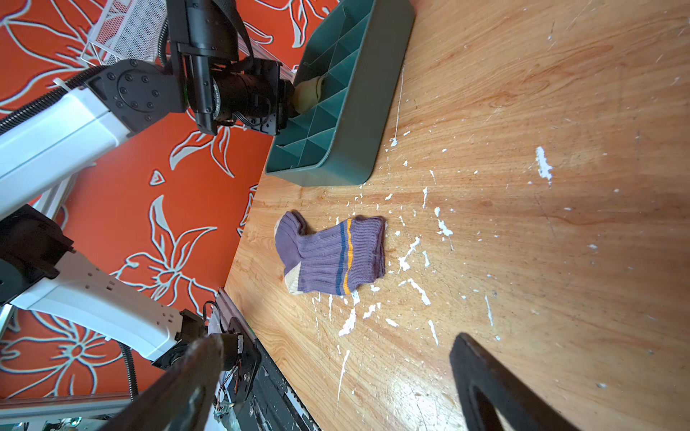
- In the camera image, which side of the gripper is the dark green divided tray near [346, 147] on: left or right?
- right
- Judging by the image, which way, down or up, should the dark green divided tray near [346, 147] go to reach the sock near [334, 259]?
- down
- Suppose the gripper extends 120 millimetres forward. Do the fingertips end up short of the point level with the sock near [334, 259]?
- yes
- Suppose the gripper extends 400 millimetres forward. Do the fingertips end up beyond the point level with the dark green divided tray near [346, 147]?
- yes
